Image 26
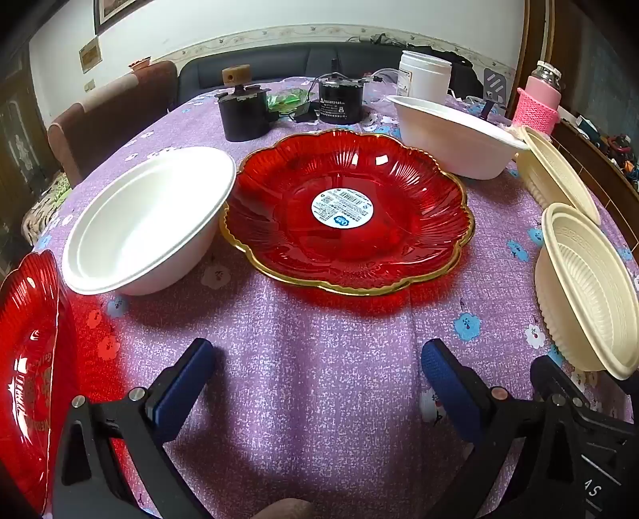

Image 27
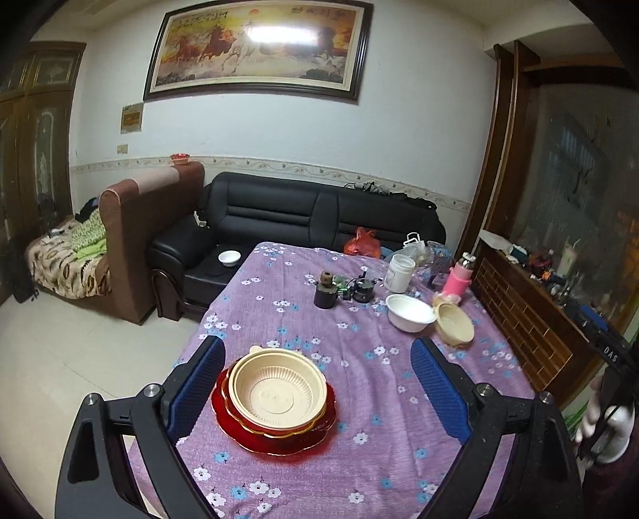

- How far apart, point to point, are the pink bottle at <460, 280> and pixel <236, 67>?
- 81.7 inches
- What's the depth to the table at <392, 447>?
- 13.1 inches
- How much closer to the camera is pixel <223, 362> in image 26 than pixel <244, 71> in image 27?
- 50.7 inches
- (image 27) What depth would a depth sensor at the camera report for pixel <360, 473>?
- 11.3 inches
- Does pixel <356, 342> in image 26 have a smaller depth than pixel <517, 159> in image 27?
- yes
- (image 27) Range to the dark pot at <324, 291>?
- 25.6 inches
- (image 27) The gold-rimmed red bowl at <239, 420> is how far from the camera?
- 11.2 inches
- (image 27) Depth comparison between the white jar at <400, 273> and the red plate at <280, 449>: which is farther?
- the white jar
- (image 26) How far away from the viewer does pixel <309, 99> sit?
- 10.7 inches
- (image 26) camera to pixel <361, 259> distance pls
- 5.5 inches
